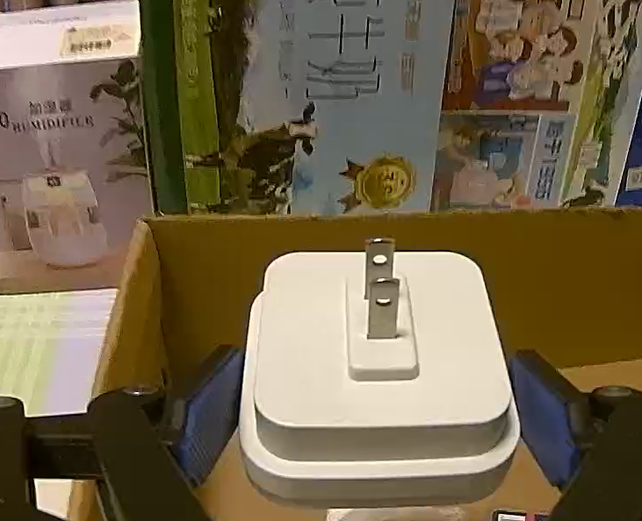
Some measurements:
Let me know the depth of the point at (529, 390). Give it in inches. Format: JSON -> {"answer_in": 5}
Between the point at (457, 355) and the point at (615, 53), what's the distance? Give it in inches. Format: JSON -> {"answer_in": 17}
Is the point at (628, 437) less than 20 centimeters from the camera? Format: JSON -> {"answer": true}
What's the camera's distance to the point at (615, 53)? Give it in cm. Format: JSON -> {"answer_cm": 47}
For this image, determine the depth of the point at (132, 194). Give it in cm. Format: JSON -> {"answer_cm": 43}
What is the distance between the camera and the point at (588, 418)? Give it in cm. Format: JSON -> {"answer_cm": 10}
